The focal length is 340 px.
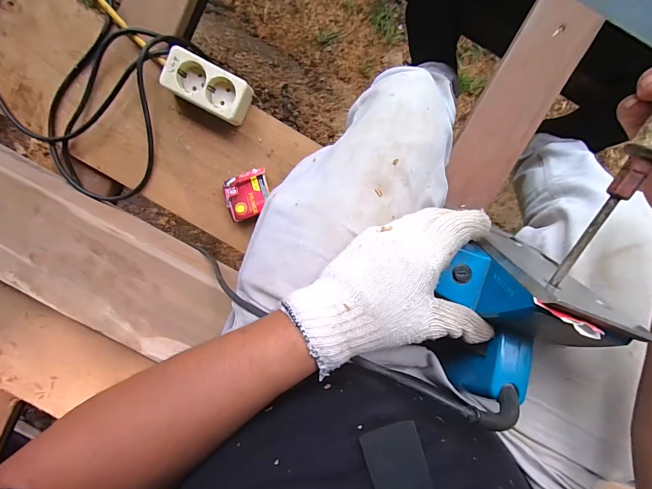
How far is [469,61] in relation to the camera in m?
1.328

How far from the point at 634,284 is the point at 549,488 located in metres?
0.199

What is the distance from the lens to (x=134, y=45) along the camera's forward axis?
0.472 meters

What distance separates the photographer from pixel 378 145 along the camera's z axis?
1.087 ft

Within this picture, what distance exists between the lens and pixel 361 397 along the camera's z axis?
0.819 feet

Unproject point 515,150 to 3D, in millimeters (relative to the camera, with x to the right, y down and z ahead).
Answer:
(269, -133, 481)

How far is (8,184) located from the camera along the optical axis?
0.449m

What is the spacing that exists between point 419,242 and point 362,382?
11.7cm

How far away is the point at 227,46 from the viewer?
1.381m

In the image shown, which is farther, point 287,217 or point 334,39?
point 334,39

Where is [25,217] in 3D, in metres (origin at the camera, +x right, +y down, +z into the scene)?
(-0.402, -0.036, 0.454)

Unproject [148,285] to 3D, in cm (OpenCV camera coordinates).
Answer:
(-23.8, 5.5, 45.6)

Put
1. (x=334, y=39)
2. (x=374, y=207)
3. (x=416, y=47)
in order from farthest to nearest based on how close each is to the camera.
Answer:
1. (x=334, y=39)
2. (x=416, y=47)
3. (x=374, y=207)

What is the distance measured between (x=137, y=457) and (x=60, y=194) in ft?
1.323

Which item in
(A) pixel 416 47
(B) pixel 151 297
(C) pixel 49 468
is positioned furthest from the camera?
(A) pixel 416 47

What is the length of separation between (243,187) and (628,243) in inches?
17.40

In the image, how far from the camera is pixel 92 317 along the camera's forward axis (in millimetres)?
465

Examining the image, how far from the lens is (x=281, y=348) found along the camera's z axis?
23.6cm

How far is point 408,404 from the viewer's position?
9.78 inches

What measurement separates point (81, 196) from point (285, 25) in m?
1.234

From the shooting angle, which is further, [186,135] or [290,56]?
[290,56]

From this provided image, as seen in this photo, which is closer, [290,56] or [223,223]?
[223,223]

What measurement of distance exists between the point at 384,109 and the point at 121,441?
349 millimetres
